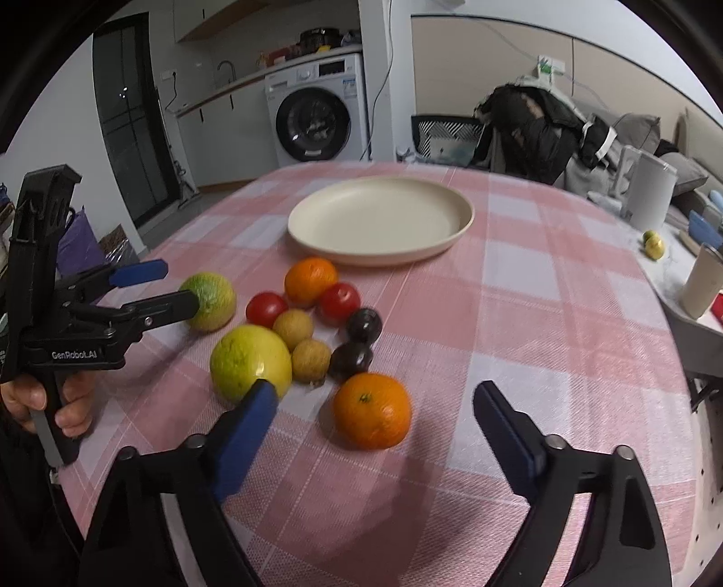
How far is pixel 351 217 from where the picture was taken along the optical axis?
1.018 feet

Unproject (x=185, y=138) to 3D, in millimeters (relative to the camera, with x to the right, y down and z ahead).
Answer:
(-1652, -1522, 1630)

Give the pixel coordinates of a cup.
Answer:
(701,280)

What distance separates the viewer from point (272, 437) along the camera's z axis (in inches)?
5.47

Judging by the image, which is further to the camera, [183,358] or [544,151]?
[544,151]

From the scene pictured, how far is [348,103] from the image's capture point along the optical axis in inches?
43.95

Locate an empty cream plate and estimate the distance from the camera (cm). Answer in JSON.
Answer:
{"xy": [379, 221], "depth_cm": 29.9}

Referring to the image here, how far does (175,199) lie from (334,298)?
263.6cm

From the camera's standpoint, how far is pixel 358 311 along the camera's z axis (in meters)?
0.174

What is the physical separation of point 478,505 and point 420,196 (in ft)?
1.088

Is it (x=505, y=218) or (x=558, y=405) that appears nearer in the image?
(x=558, y=405)

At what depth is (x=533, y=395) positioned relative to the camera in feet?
0.471

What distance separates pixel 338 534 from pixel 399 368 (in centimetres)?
10.4

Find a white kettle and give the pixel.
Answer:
(648,194)

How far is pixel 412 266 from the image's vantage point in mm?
239

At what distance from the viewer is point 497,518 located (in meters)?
0.098

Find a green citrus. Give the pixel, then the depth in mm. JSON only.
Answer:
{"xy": [208, 299], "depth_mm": 181}

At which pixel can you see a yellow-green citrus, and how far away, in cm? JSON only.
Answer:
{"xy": [250, 363], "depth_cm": 12.5}

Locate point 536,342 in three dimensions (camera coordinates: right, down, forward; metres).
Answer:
(0.113, 0.021, 0.171)

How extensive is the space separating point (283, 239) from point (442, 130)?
1736 millimetres

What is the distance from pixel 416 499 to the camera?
0.112 meters
